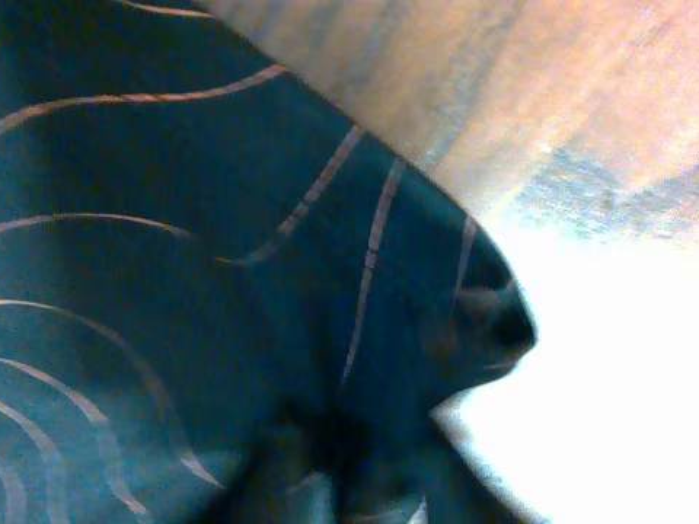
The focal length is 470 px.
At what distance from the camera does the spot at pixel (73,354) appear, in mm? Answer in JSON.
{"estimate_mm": 106}
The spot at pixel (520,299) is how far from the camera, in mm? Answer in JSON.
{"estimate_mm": 89}
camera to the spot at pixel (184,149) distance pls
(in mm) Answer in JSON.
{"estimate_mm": 88}
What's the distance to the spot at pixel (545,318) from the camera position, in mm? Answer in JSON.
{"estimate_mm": 89}
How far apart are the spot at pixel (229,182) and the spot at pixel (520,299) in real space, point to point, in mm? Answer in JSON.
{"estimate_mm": 59}
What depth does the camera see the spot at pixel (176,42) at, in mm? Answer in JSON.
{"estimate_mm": 81}
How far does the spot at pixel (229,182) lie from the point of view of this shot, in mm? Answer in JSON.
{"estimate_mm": 89}
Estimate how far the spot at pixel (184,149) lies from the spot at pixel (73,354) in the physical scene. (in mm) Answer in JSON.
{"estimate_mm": 55}
